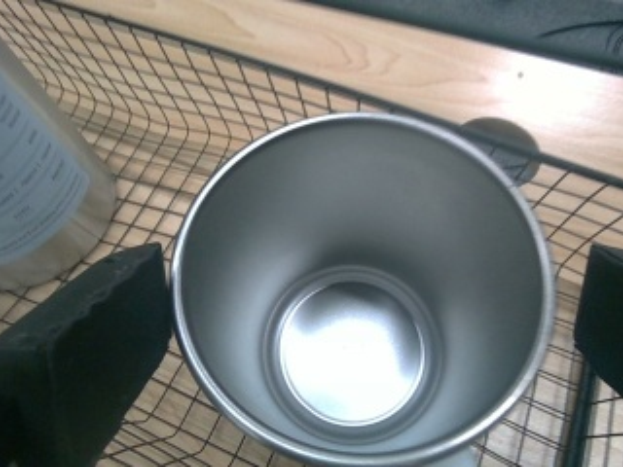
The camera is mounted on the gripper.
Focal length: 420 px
In this image, the depth of the surface at column 154, row 65 is roughly 28.3 centimetres.
In this image, the depth of the surface at column 588, row 300 is roughly 8.0 centimetres.
In this image, the depth of the steel cup at column 361, row 292 is roughly 13.0 centimetres.
In this image, the depth of the surface at column 115, row 88 is roughly 25.6 centimetres.
